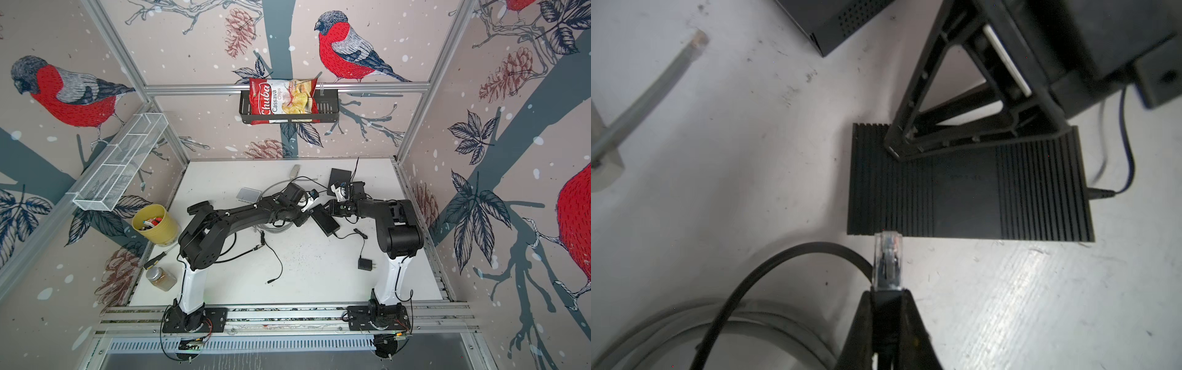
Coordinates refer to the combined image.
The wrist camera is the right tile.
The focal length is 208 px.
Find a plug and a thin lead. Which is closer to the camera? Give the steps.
Plug: at (889, 257), depth: about 8.8 cm
Thin lead: at (1103, 192), depth: about 14.2 cm
Comparison: 8.8 < 14.2
Closer: plug
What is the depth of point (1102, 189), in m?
0.143
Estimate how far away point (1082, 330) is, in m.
0.131
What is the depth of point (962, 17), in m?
0.070
